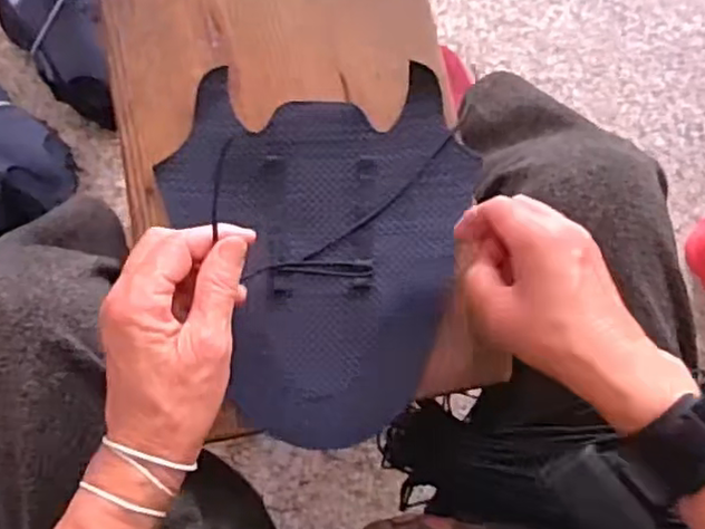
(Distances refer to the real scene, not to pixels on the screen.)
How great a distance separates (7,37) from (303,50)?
602mm

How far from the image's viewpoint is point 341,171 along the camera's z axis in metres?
0.49

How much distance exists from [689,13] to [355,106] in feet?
2.29

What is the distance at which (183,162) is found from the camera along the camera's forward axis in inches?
19.06

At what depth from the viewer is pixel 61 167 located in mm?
829

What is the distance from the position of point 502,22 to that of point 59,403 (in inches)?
30.39

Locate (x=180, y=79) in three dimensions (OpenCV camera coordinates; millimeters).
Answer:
(-118, -127, 491)

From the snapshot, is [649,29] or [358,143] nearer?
[358,143]

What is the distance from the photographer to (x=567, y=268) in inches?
14.66

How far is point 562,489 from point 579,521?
2.1 centimetres

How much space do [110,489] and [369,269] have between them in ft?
0.70

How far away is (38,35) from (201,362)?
650 mm

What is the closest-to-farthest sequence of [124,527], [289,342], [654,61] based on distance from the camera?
[124,527]
[289,342]
[654,61]

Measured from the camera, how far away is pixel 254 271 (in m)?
0.47

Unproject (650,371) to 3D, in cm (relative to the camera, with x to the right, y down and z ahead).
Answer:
(14.6, 5.2, 35.0)

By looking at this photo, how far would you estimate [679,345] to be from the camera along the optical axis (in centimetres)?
46.3

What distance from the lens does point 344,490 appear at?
33.51 inches

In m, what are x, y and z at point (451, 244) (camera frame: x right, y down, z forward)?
(0.065, -0.013, 0.473)

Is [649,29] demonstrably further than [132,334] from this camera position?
Yes

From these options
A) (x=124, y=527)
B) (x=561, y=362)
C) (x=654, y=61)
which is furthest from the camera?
(x=654, y=61)

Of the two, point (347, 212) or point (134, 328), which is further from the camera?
point (347, 212)

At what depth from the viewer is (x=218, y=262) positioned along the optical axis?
0.37 metres

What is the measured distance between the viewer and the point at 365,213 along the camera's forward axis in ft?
1.58
